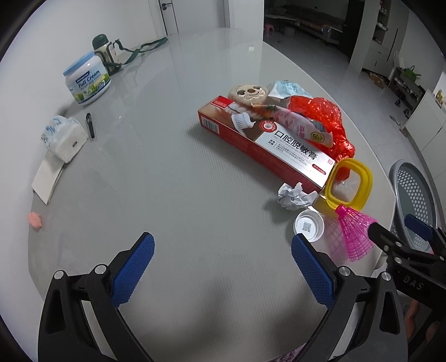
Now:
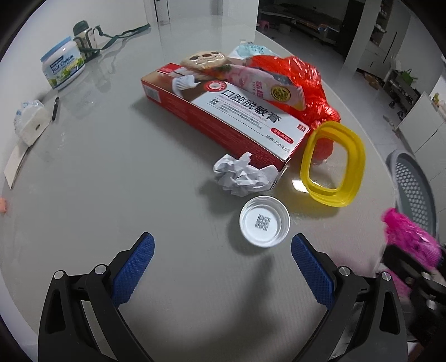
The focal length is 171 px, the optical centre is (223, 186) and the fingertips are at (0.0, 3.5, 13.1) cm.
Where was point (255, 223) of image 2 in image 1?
[302, 228]
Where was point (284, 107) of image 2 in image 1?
[318, 145]
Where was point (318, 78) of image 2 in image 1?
[340, 118]
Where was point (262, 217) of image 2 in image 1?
[306, 223]
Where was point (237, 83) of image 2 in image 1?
[283, 123]
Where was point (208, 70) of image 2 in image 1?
[257, 109]
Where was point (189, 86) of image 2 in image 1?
[248, 125]
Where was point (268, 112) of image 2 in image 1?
[308, 151]
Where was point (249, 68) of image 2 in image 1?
[293, 113]
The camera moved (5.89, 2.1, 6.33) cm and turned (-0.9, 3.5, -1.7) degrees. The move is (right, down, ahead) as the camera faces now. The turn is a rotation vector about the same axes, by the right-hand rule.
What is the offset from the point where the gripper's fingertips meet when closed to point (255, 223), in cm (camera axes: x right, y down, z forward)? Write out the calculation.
Match in image 1: (302, 228)
Lens distortion: too large to triangulate
Estimated depth ≈ 13.4 cm
Right of the camera = (x - centre x) · depth / focal length = (255 - 223) · 13.4 / 171 = 2.5 cm
Down from the camera = (y - centre y) · depth / focal length = (223 - 186) · 13.4 / 171 = 2.9 cm
Offset = (right, down, depth) - fingertips = (2.5, 2.9, 13.4) - (0.0, 3.5, 13.1) = (2.5, -0.6, 0.3) cm
Between the fingers? maybe
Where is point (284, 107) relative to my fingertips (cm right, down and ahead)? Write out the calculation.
Match in image 1: (318, 145)
Lens distortion: too large to triangulate
Estimated depth ≈ 14.1 cm
Right of the camera ≈ 5.7 cm
Down from the camera ≈ -7.5 cm
Offset = (right, down, depth) - fingertips = (5.7, -7.5, 14.1) - (0.0, 3.5, 13.1) = (5.7, -11.0, 1.0) cm
Between the fingers? no
